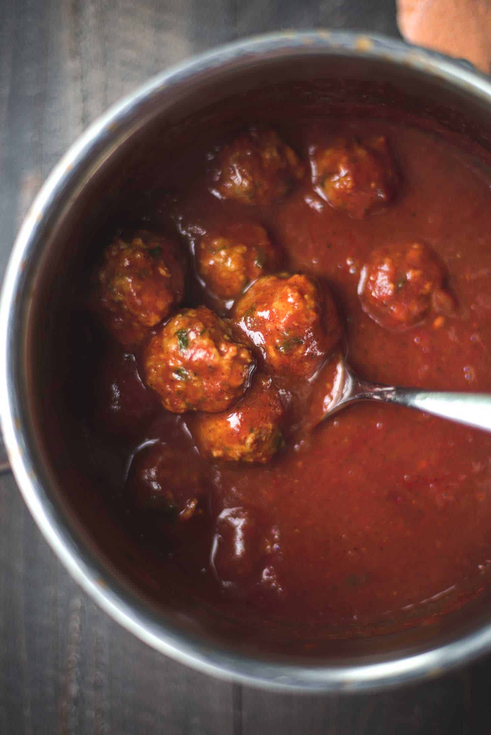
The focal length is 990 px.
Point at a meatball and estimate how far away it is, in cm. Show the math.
Location: (138, 284)
Edges: (122, 343), (153, 234)
Span in the image = sqrt((153 - 122)^2 + (343 - 234)^2) = 113 px
True span: about 3.9 cm
Depth = focal length * true span / span in the image = 990 * 3.9 / 113 = 34.2 cm
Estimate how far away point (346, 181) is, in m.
0.353
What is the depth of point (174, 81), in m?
0.308
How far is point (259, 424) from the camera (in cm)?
34.3
